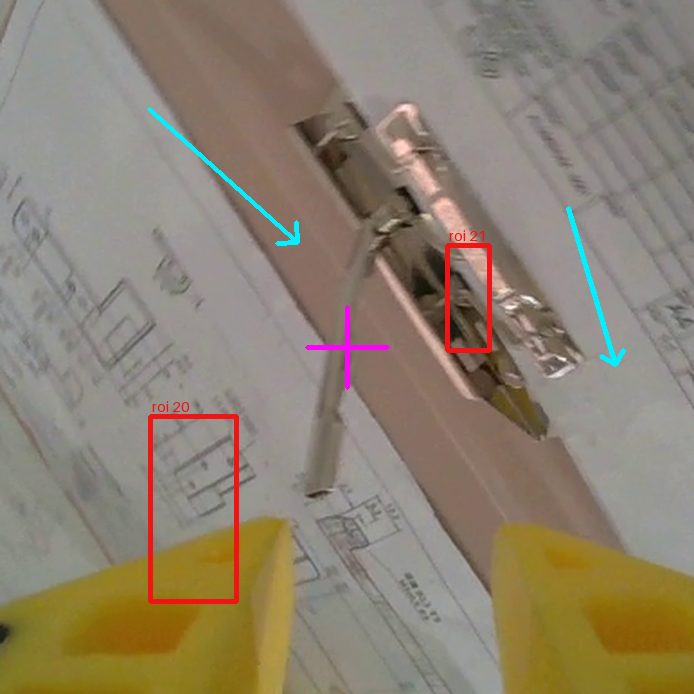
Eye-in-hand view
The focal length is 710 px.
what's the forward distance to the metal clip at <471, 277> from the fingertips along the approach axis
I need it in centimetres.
8.5 centimetres.
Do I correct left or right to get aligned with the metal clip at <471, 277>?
Should be right.
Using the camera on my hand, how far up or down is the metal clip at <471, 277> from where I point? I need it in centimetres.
The metal clip at <471, 277> is 0.2 centimetres up.
